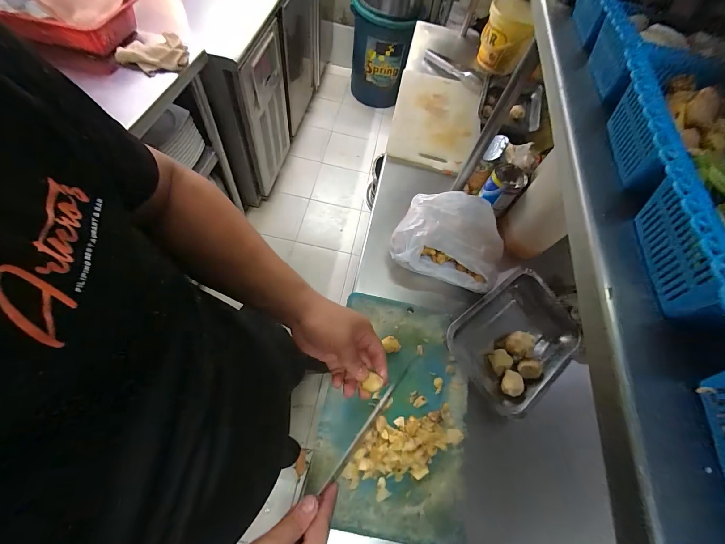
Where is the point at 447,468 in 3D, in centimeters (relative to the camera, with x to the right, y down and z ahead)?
(13.0, 30.3, 47.4)

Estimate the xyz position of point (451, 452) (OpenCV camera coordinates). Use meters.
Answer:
(0.140, 0.285, 0.484)

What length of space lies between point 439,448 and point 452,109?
82.4 cm

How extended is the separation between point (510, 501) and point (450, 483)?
0.277ft

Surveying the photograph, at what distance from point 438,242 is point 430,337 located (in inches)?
7.06

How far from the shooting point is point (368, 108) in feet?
6.367

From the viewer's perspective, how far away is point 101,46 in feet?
2.549

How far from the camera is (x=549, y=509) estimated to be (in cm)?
43.2

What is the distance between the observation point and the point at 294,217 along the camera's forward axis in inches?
65.80

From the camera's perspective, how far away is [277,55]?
1289mm

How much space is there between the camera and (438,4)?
1592 mm

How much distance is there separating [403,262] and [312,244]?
0.994 meters

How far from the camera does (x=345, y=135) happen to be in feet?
5.908

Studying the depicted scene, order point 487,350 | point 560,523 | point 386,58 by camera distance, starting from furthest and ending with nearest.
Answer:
point 386,58 → point 487,350 → point 560,523

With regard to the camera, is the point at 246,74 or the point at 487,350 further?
the point at 246,74

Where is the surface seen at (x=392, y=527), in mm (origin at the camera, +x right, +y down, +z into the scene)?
(42, 357, 430)

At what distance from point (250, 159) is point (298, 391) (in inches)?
37.78

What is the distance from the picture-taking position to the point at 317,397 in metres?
1.186

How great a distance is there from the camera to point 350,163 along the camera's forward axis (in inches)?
68.95

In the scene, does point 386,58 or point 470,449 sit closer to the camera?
point 470,449

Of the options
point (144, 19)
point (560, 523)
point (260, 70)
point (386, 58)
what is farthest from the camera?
point (386, 58)

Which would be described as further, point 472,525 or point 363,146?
point 363,146

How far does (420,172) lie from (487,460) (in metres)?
0.620
